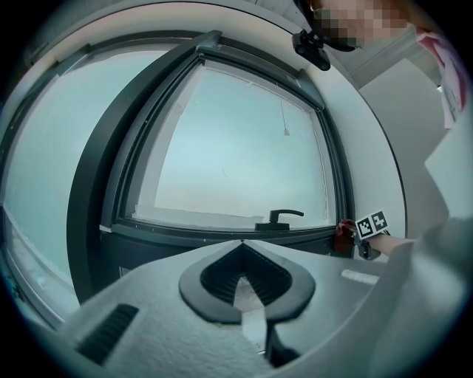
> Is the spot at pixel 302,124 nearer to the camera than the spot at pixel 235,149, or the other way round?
the spot at pixel 235,149
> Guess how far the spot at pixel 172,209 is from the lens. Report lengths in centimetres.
around 26.0 centimetres
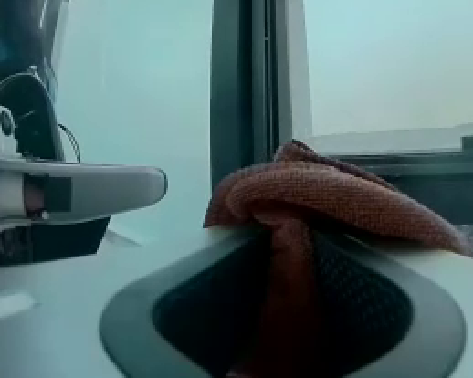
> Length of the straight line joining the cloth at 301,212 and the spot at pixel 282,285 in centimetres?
around 3.3 centimetres
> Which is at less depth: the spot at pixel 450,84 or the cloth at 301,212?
the cloth at 301,212
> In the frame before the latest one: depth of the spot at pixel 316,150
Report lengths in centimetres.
around 54.5 centimetres
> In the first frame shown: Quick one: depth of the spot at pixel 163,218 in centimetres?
around 24.8 centimetres
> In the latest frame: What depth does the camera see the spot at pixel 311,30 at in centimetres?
around 48.6 centimetres
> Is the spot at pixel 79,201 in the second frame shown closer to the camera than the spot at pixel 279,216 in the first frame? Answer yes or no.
yes
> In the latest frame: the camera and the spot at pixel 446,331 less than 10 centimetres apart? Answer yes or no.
yes
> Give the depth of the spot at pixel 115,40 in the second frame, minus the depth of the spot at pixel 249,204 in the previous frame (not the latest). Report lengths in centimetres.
67.6 centimetres
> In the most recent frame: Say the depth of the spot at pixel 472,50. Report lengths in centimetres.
around 30.6 centimetres
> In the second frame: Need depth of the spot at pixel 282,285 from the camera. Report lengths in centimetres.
around 11.2 centimetres
